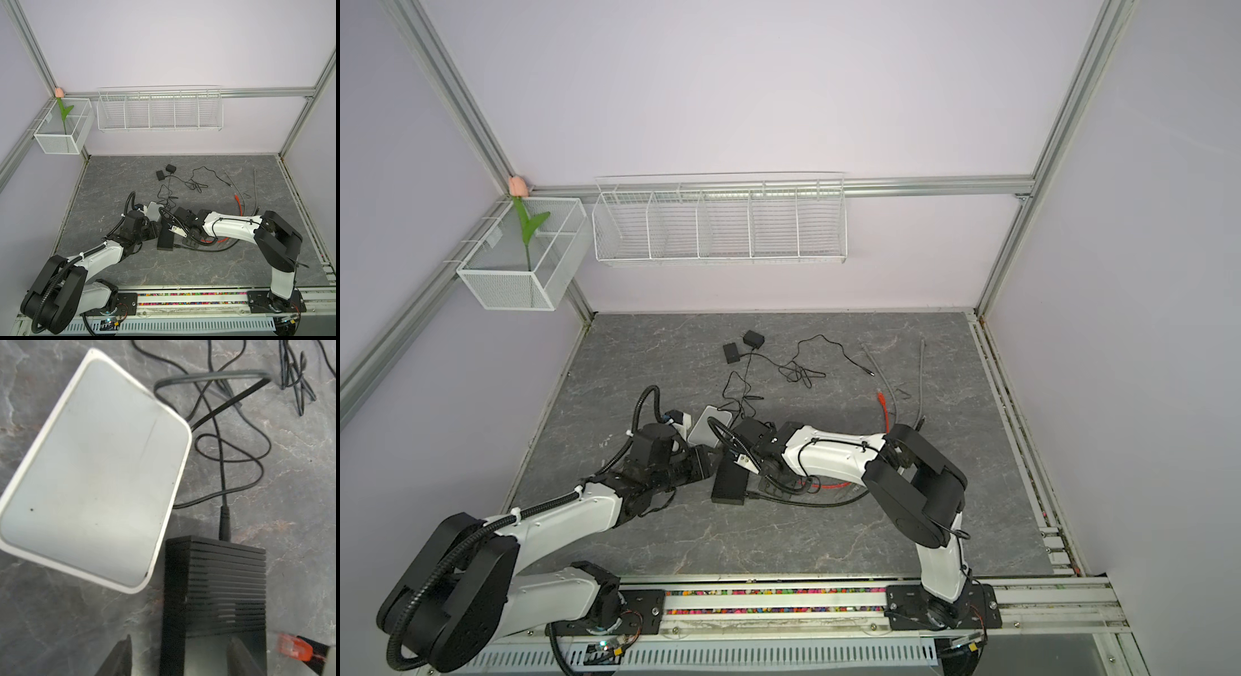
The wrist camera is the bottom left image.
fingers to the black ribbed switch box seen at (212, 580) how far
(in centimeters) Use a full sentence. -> Measured from the fingertips, the black ribbed switch box seen at (212, 580) is 4.6 centimeters away.
